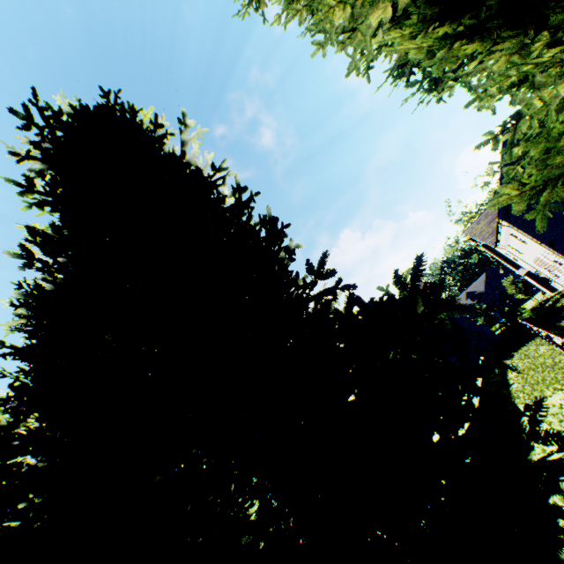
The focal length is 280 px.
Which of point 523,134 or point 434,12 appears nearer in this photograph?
point 434,12

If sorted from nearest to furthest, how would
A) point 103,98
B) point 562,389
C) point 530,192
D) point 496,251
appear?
1. point 530,192
2. point 103,98
3. point 562,389
4. point 496,251

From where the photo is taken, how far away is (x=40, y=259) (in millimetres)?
3799

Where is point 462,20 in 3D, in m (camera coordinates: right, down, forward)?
(2.34, -3.39, 3.66)

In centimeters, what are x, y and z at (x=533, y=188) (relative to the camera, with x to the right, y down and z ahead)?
(307, -115, 345)

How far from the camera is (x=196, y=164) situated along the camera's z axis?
6.38 metres

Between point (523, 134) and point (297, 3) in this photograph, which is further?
point (297, 3)

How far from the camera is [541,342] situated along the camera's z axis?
1490 cm

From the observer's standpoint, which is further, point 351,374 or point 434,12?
point 434,12

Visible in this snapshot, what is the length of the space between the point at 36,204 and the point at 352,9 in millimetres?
5771

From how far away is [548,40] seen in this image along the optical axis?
2.97 metres

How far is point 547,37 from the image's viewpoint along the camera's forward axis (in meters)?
3.03

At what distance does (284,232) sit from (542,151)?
331 cm

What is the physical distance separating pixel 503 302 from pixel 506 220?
63180mm

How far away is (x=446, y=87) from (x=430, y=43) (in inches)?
36.5

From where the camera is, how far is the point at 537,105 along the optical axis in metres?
3.50

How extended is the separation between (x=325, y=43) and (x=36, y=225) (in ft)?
21.0

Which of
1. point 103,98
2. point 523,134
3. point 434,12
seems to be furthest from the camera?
point 103,98

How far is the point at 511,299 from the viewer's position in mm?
70000

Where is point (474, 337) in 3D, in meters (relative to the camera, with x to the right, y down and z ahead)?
(17.22, 4.93, 25.22)

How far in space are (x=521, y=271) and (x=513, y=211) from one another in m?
37.1

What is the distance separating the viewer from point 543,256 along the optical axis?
891 inches

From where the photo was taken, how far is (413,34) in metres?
3.83
